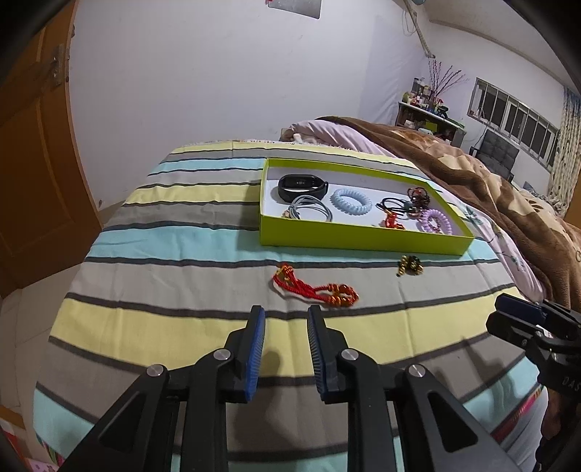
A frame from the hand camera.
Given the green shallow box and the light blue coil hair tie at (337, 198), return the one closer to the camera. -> The green shallow box.
